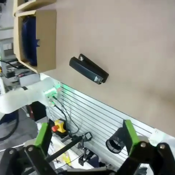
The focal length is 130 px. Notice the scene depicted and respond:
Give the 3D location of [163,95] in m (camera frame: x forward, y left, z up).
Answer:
(0.278, -0.184, -0.018)

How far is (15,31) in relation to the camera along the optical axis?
0.563m

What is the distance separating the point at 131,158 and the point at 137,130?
0.495 meters

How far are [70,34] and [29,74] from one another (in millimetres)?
2212

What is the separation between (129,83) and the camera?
1.095 ft

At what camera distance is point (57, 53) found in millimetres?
497

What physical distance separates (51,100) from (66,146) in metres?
0.349

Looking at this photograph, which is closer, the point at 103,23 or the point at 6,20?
the point at 103,23

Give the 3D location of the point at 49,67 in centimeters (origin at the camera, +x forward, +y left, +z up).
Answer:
(50.9, 15.2, 8.1)

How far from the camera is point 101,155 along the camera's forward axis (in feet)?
2.438

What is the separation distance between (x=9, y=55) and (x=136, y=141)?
230.9 cm

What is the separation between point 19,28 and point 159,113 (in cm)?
63.5

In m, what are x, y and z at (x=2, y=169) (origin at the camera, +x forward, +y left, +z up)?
(0.067, 0.060, -0.060)

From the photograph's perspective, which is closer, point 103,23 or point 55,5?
point 103,23

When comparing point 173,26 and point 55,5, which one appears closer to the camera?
point 173,26

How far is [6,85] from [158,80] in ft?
8.194

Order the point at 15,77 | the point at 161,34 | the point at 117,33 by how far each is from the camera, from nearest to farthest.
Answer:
the point at 161,34
the point at 117,33
the point at 15,77

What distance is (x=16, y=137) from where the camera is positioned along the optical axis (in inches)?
112.51

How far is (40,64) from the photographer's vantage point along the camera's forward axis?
1.541 ft

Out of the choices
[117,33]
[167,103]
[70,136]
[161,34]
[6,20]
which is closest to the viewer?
[161,34]

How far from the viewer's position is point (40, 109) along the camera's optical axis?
7.117 ft

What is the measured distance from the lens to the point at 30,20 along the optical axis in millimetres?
437

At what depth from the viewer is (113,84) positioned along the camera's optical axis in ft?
1.210
